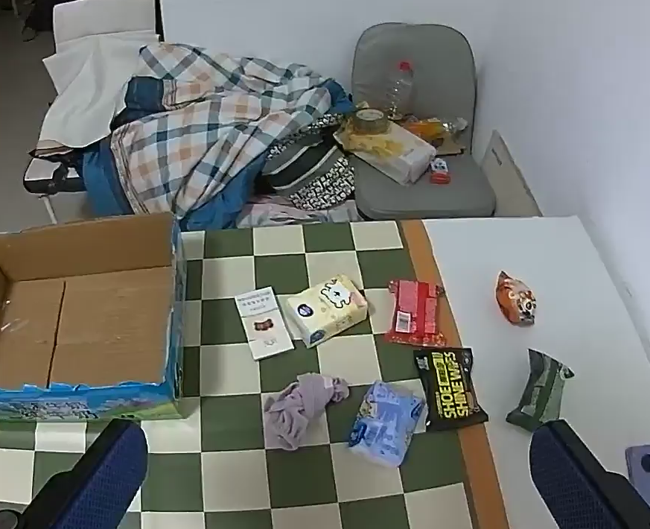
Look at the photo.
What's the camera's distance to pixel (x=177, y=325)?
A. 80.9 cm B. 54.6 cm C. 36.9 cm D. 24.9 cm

B

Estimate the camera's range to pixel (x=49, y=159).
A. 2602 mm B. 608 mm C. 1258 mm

C

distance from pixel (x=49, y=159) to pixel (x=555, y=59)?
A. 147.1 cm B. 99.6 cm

A

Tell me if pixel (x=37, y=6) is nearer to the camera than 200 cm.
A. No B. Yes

A

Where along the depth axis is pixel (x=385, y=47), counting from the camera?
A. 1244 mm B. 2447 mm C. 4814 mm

A

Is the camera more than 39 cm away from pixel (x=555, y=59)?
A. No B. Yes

B

